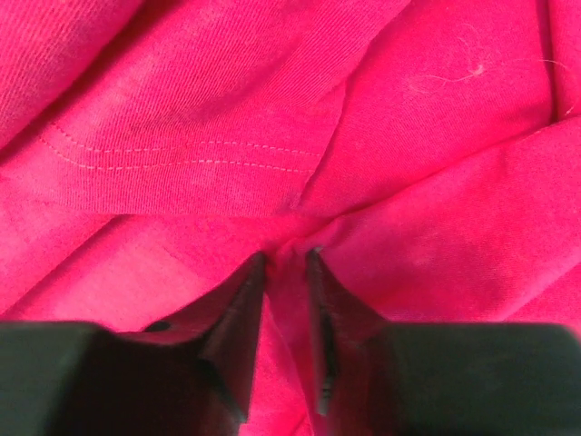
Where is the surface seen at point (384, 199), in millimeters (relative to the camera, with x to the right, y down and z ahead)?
(33, -6, 136)

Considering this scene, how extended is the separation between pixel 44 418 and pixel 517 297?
0.136m

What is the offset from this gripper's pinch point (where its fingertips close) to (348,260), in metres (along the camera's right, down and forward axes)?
(0.026, -0.001, -0.006)

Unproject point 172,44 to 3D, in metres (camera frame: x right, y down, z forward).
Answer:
(-0.027, -0.037, 0.077)

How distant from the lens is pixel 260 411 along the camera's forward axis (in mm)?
167

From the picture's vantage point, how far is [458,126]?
0.123m

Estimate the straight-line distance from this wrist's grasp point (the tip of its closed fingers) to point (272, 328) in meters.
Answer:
0.032

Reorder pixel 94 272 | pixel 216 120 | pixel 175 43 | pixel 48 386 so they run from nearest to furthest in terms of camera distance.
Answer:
pixel 48 386 < pixel 175 43 < pixel 216 120 < pixel 94 272

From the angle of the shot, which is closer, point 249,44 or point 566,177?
point 249,44

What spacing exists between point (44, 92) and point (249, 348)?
0.285 ft

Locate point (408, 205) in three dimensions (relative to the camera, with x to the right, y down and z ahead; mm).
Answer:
(42, -4, 135)

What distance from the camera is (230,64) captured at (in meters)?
0.082

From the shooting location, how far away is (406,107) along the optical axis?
119mm

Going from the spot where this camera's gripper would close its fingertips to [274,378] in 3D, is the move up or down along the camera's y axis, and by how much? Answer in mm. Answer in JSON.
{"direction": "down", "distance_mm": 56}

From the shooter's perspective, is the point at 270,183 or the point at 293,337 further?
the point at 293,337

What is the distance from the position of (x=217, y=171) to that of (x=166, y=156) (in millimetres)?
16

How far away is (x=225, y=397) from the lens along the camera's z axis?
3.04 inches

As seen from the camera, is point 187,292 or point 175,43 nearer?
point 175,43

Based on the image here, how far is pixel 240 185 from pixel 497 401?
0.096 m

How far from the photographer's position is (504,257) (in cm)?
12.4

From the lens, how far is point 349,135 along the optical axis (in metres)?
0.123

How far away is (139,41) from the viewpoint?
3.12 inches

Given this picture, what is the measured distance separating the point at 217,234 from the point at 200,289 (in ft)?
0.097

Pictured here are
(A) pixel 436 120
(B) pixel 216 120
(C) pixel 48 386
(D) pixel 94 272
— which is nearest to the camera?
(C) pixel 48 386

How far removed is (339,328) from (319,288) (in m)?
0.029

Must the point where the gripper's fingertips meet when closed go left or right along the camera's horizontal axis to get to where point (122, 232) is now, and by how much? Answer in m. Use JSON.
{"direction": "left", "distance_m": 0.062}

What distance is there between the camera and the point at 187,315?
82 mm
